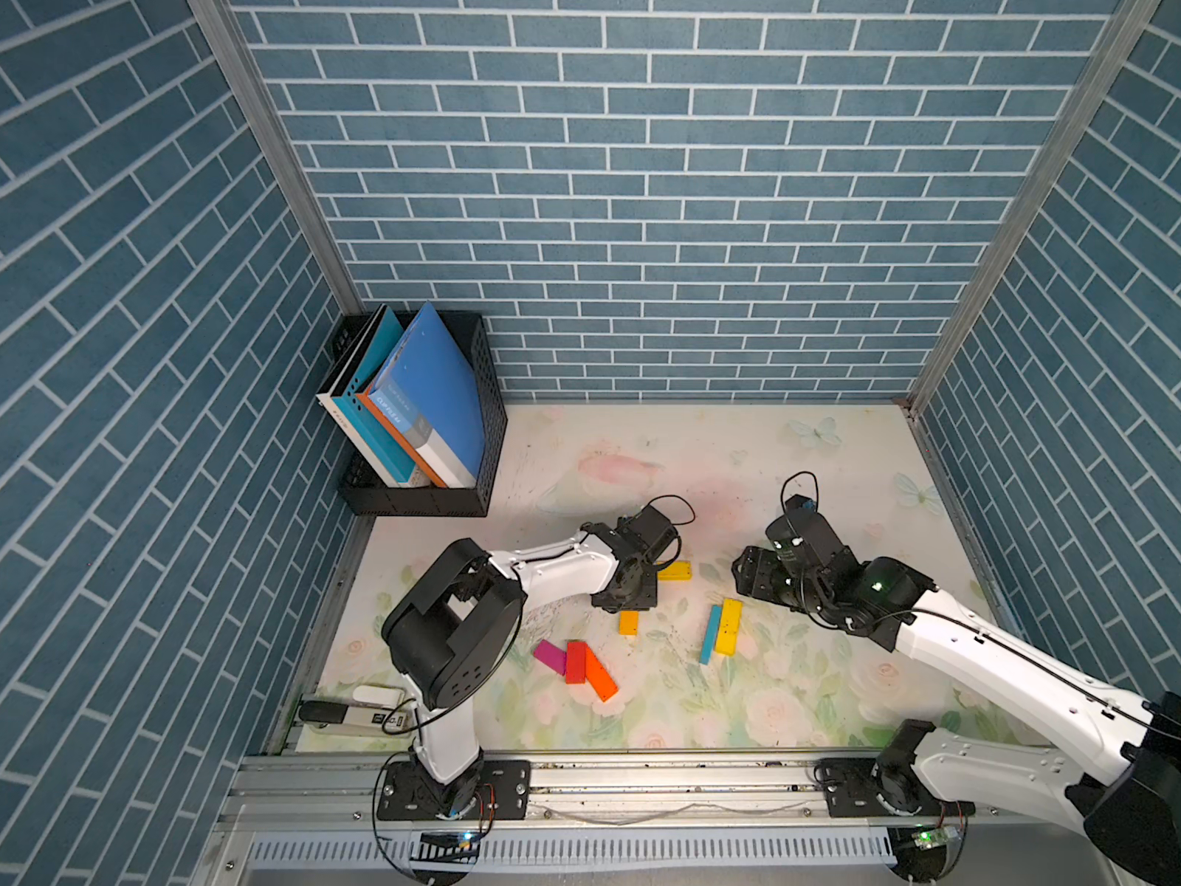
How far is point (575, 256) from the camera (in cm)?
99.6
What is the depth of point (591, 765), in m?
0.786
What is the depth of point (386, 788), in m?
0.749
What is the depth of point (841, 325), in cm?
111.4
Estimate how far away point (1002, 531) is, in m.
0.991
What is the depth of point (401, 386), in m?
0.861
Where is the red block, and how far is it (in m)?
(576, 665), 0.843 m
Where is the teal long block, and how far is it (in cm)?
(713, 624), 87.8 cm
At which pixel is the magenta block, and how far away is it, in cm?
(545, 653), 87.2 cm
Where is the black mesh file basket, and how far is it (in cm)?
(363, 486), 105.3 cm
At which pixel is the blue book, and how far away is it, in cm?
(431, 387), 102.3 cm
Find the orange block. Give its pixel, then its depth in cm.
(598, 678), 85.1 cm
